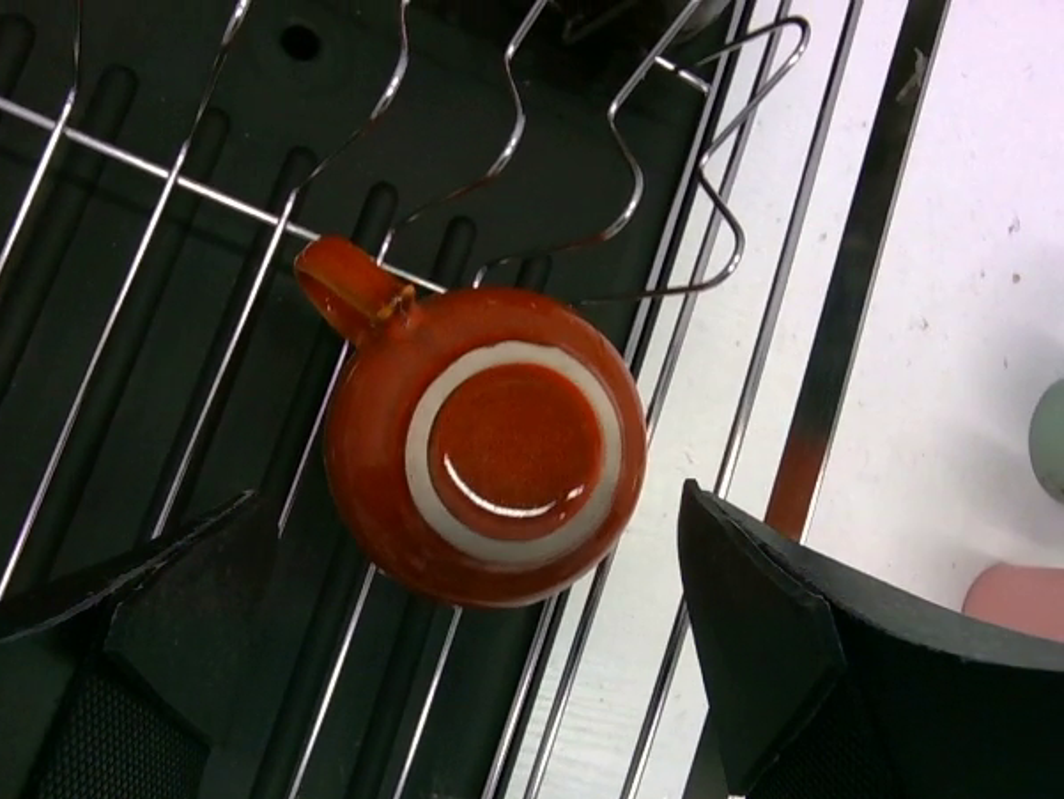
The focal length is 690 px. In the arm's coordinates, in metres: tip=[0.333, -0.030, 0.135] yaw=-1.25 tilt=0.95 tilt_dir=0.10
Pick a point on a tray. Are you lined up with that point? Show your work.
Tray: at (374, 71)
Spot straight below the gripper: (466, 543)
Error right in the image ≈ -0.013 m
Error up in the image ≈ 0.158 m
Image right, in the arm's axes = (cos(yaw), sin(yaw)) = (cos(-1.25), sin(-1.25)) = (0.315, -0.949)
Image up, in the arm's axes = (-sin(yaw), cos(yaw)) = (0.949, 0.315)
Move = error right * image right + error up * image up = -0.013 * (0.315, -0.949) + 0.158 * (0.949, 0.315) = (0.146, 0.062) m
New position = tip + move = (0.333, -0.030) + (0.146, 0.062) = (0.479, 0.032) m
Distance to move = sqrt(0.146^2 + 0.062^2) = 0.159 m
Lined up (within 0.02 m)? 0.159 >= 0.02, so no
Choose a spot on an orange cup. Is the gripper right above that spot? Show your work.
Orange cup: at (484, 443)
Spot straight below the gripper: (466, 543)
Error right in the image ≈ 0.004 m
Error up in the image ≈ 0.022 m
Image right, in the arm's axes = (cos(yaw), sin(yaw)) = (cos(-1.25), sin(-1.25)) = (0.315, -0.949)
Image up, in the arm's axes = (-sin(yaw), cos(yaw)) = (0.949, 0.315)
Move = error right * image right + error up * image up = 0.004 * (0.315, -0.949) + 0.022 * (0.949, 0.315) = (0.022, 0.003) m
New position = tip + move = (0.333, -0.030) + (0.022, 0.003) = (0.355, -0.027) m
Distance to move = sqrt(0.022^2 + 0.003^2) = 0.022 m
Lined up (within 0.02 m)? 0.022 >= 0.02, so no
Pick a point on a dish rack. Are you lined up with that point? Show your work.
Dish rack: at (861, 231)
Spot straight below the gripper: (466, 543)
Error right in the image ≈ 0.089 m
Error up in the image ≈ 0.073 m
Image right, in the arm's axes = (cos(yaw), sin(yaw)) = (cos(-1.25), sin(-1.25)) = (0.315, -0.949)
Image up, in the arm's axes = (-sin(yaw), cos(yaw)) = (0.949, 0.315)
Move = error right * image right + error up * image up = 0.089 * (0.315, -0.949) + 0.073 * (0.949, 0.315) = (0.097, -0.061) m
New position = tip + move = (0.333, -0.030) + (0.097, -0.061) = (0.430, -0.091) m
Distance to move = sqrt(0.097^2 + (-0.061)^2) = 0.115 m
Lined up (within 0.02 m)? 0.115 >= 0.02, so no
